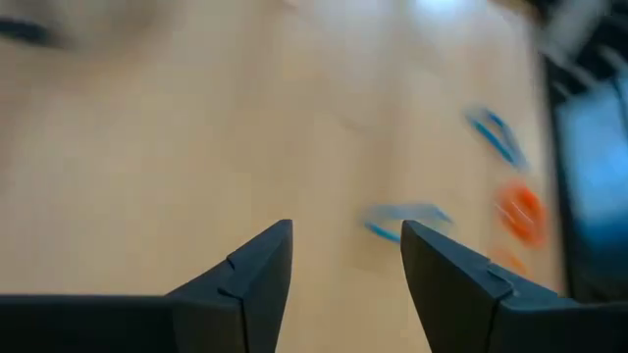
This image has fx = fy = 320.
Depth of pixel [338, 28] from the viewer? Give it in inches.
13.1
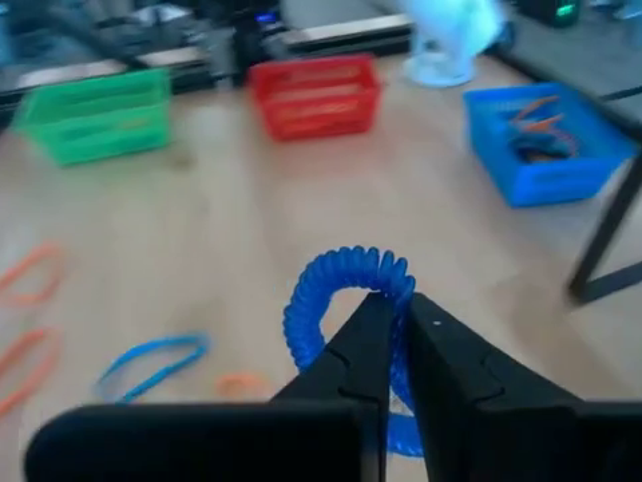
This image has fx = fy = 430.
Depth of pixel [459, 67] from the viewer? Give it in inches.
23.5
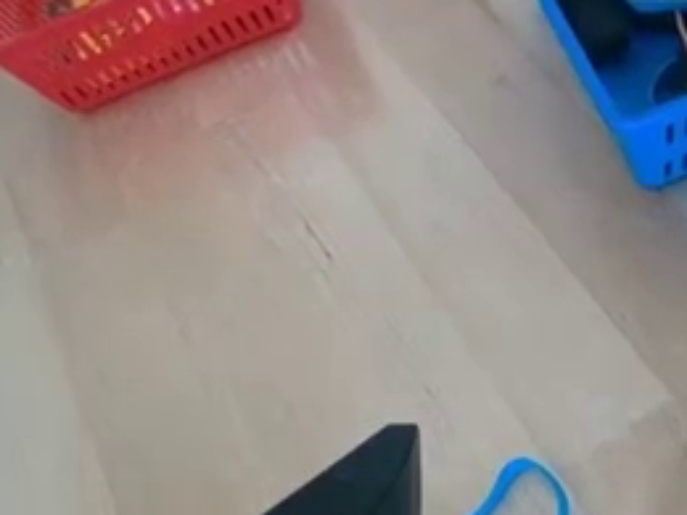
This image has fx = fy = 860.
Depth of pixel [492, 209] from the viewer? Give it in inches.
13.3
